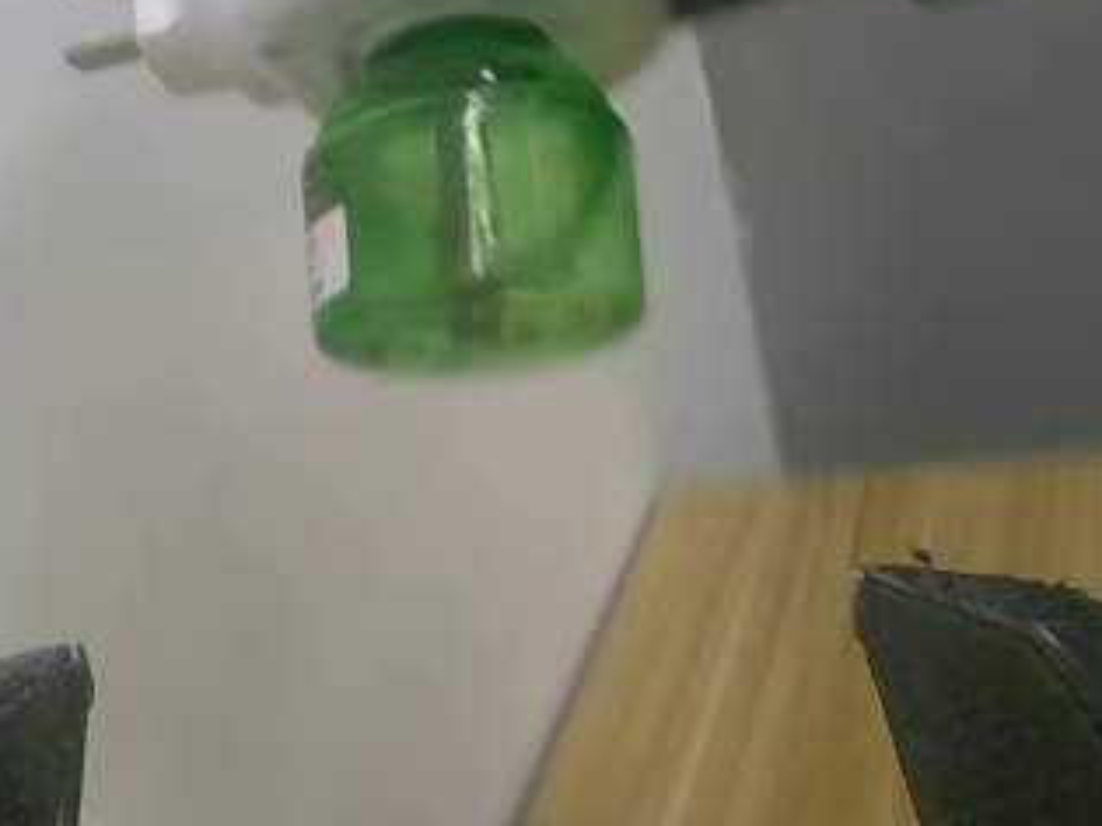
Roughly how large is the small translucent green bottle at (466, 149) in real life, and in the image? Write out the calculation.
Physical size ≈ 3.9 cm
Endpoints: (457, 22), (484, 368)
Size in pixels = √((484 - 457)² + (368 - 22)²) = 347 px
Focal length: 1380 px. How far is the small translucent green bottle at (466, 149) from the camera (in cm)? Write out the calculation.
Distance = focal length · physical size / size in pixels = 1380 · 3.9 / 347 = 15.5 cm
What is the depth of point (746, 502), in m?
0.583
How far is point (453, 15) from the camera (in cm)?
15.5
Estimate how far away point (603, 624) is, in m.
0.549
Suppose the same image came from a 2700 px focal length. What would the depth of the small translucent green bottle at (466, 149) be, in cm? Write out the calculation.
Distance = focal length · physical size / size in pixels = 2700 · 3.9 / 347 = 30.3 cm
